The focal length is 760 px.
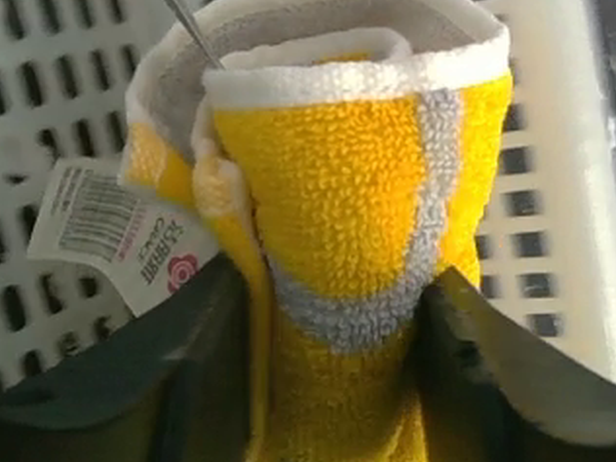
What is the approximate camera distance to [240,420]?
0.13 metres

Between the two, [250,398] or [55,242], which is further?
[55,242]

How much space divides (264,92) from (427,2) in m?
0.03

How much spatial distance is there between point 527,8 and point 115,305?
0.12m

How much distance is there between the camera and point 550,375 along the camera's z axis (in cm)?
8.4

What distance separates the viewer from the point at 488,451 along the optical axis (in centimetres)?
8.8

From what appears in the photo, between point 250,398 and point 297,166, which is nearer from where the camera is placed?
point 297,166

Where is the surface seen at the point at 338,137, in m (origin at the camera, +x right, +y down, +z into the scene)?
(0.004, -0.013, 0.107)

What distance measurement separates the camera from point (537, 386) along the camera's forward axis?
8.0 cm

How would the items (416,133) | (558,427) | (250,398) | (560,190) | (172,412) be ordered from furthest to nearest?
(560,190)
(250,398)
(416,133)
(172,412)
(558,427)

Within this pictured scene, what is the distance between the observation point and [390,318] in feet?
0.39

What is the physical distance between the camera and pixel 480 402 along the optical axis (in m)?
0.09

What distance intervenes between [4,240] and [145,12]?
0.07 m

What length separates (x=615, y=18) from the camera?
450 mm

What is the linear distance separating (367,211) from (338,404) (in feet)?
0.11

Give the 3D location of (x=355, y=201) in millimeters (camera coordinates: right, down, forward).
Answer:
(7, -4, 110)

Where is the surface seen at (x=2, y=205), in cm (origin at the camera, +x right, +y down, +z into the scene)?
(-6.8, -0.6, 17.2)

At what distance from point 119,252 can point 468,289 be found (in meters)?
0.08

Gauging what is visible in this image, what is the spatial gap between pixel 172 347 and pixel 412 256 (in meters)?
0.04

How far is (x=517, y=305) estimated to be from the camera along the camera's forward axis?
176 millimetres

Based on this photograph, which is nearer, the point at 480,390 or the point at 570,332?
the point at 480,390

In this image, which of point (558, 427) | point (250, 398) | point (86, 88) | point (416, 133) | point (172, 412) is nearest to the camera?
point (558, 427)

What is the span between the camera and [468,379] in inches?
3.57
